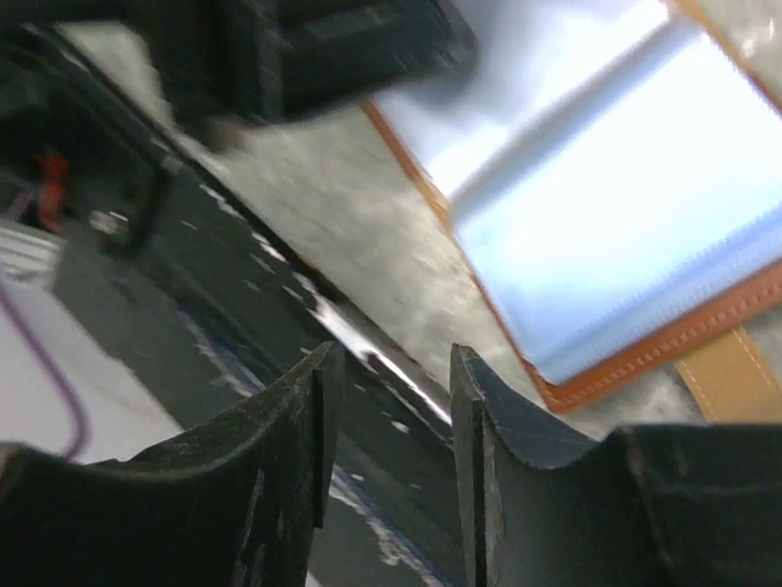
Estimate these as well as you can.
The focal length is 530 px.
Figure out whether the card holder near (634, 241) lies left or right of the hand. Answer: right
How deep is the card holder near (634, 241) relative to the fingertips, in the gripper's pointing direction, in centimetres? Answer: 3.4 cm
